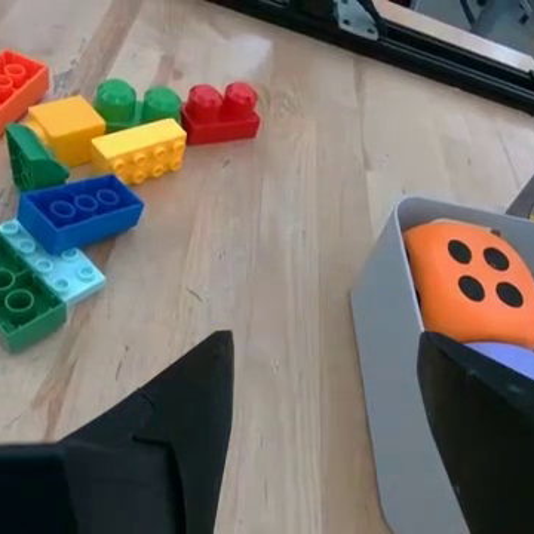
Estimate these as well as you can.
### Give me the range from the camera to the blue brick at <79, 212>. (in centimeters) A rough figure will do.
28

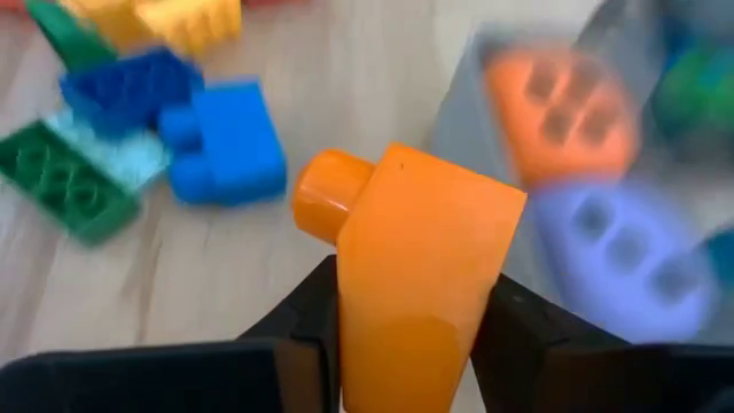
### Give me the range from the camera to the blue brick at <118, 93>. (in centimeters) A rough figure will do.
20

